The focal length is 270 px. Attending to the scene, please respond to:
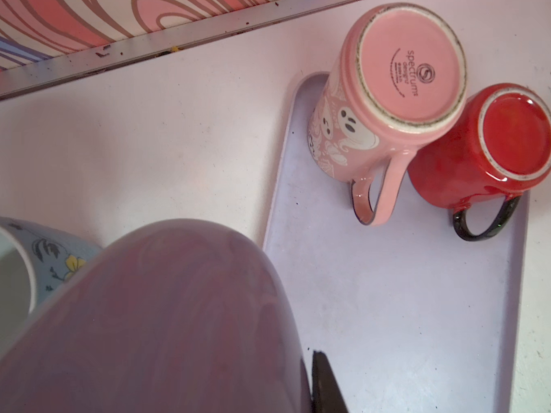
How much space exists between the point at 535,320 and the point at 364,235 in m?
0.212

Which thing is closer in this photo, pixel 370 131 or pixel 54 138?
pixel 370 131

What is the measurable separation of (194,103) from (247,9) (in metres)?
0.124

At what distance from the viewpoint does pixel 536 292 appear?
0.271m

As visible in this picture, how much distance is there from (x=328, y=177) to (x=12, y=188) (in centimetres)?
27.9

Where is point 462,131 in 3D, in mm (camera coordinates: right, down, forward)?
(147, -55, 201)

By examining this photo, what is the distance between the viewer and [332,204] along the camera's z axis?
0.268m

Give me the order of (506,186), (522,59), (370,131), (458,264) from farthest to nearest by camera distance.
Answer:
1. (522,59)
2. (458,264)
3. (506,186)
4. (370,131)

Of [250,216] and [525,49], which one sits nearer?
[250,216]

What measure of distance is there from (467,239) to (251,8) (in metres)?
0.321

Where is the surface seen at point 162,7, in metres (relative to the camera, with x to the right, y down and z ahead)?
(-0.107, -0.180, 0.282)

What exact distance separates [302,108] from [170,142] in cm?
13.1

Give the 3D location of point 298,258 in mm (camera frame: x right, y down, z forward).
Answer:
(23, 47, 260)

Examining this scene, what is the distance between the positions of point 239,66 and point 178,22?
83 mm

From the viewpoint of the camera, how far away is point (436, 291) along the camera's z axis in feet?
0.862

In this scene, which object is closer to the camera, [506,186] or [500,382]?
[506,186]

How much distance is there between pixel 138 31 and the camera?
0.296m

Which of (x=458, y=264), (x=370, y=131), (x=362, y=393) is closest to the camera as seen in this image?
(x=370, y=131)

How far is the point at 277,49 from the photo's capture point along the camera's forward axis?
0.945 feet

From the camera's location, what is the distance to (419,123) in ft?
0.516

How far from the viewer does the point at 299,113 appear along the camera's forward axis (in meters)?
0.278

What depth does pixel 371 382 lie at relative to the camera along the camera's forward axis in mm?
249

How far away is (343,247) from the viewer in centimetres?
26.3
